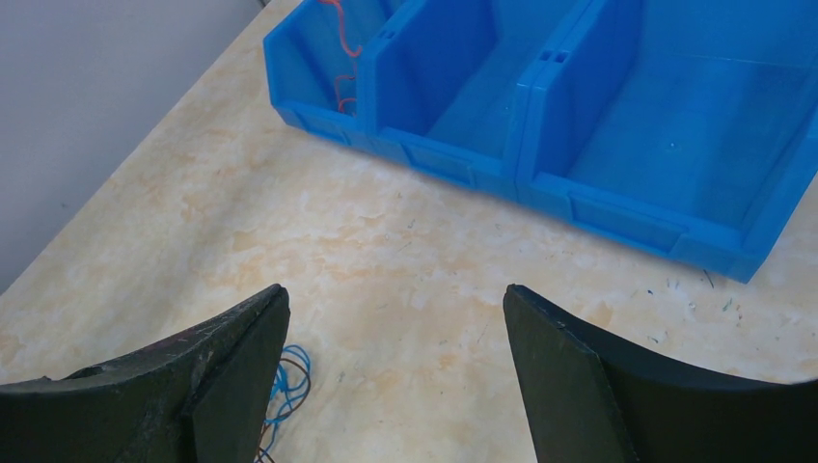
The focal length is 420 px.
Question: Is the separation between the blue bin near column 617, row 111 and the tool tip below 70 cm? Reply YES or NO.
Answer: YES

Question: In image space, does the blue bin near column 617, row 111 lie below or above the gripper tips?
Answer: above

